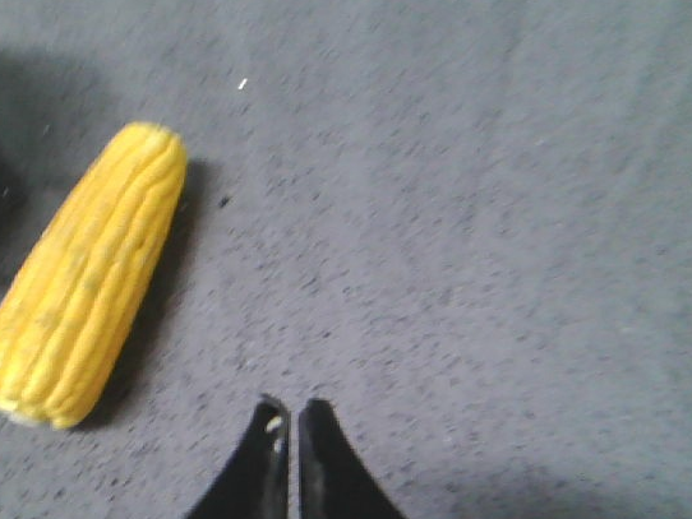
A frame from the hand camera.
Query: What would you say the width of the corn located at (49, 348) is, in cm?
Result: 4.8 centimeters
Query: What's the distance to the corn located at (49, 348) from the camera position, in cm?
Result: 23.8 centimeters
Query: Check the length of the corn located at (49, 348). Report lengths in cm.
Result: 14.8 centimeters
